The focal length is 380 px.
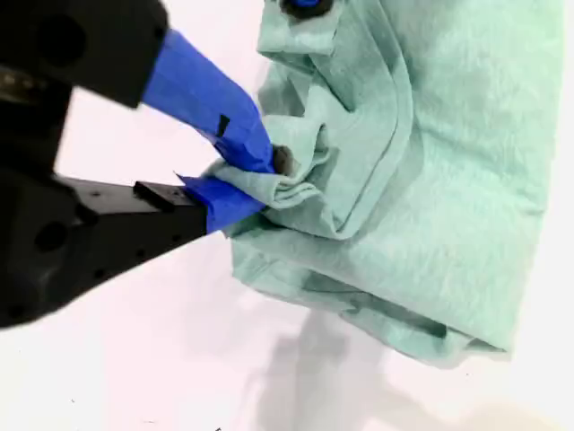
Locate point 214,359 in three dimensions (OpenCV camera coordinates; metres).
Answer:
(-0.052, 0.095, 0.221)

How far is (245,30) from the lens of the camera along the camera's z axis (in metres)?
0.229

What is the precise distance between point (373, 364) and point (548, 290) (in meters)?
0.076

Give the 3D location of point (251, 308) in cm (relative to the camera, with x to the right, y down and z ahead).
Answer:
(-3.0, 6.0, 20.8)

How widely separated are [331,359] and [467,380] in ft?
0.194

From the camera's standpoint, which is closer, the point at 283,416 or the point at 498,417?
the point at 498,417

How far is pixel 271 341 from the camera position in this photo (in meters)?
0.200

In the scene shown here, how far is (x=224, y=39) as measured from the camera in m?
0.239

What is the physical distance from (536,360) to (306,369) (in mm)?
98

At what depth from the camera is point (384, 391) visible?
16.3 cm

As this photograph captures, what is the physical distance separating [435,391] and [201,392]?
0.451ft

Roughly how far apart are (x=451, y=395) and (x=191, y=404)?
153 millimetres

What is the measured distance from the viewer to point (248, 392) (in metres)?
0.206

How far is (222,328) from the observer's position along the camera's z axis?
0.220 m

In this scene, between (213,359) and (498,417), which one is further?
(213,359)

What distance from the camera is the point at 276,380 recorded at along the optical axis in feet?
0.644

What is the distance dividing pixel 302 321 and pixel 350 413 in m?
0.047

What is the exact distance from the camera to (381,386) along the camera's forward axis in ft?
0.538

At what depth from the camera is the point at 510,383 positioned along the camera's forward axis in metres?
0.138

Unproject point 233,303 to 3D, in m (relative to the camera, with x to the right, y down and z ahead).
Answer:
(-0.041, 0.059, 0.217)
